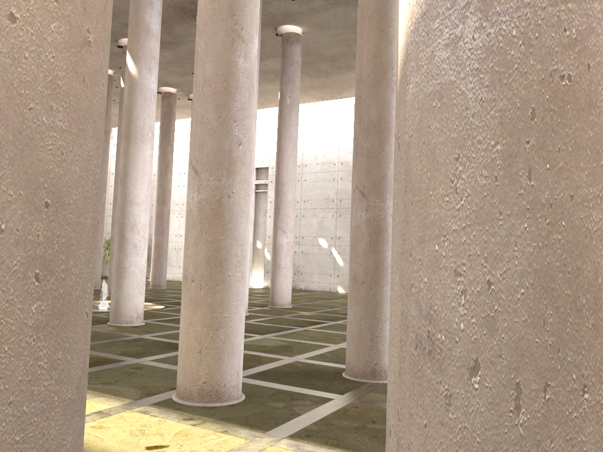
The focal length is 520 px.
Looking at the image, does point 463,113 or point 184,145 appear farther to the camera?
point 184,145

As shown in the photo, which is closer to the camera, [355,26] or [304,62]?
[355,26]

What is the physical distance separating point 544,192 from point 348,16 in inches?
737

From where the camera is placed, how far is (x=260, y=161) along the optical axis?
106ft

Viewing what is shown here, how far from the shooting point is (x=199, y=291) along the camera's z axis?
6185mm

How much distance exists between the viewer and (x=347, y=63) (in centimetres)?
2311

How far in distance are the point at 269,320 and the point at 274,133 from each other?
62.4 ft

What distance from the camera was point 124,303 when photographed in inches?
495

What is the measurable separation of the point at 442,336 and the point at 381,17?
735 cm

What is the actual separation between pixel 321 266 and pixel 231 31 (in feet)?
78.0

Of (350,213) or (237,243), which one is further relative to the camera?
(350,213)

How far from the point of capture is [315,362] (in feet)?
29.4

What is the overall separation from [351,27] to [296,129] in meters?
4.33

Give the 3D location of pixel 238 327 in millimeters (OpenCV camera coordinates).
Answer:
(-762, 1235, 6348)

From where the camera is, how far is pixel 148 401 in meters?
6.15

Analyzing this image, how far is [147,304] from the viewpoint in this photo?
18082 mm

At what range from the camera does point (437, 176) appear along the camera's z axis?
1.66 metres

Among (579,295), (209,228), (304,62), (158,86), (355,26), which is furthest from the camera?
(158,86)

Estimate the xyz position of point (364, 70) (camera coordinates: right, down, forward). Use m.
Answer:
(0.98, -2.40, 8.06)

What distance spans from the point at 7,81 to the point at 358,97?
6817 millimetres

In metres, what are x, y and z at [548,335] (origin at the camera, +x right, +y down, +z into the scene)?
(0.70, 0.31, 1.49)

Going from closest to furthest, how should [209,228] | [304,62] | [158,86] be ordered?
[209,228] < [304,62] < [158,86]

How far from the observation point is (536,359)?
1.48 m
